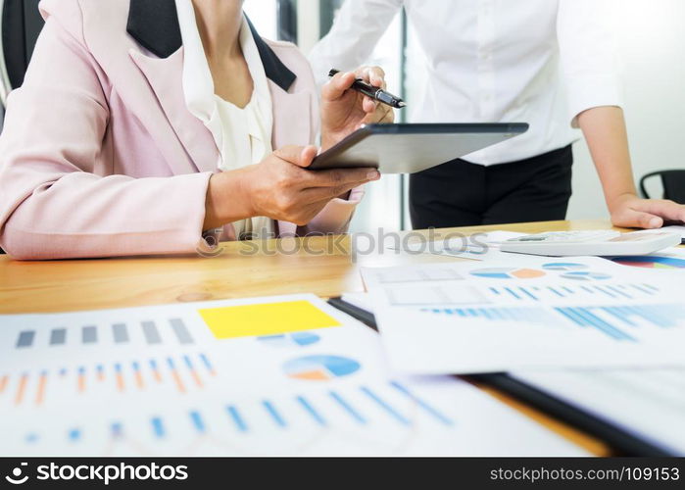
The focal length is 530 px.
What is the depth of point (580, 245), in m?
0.604
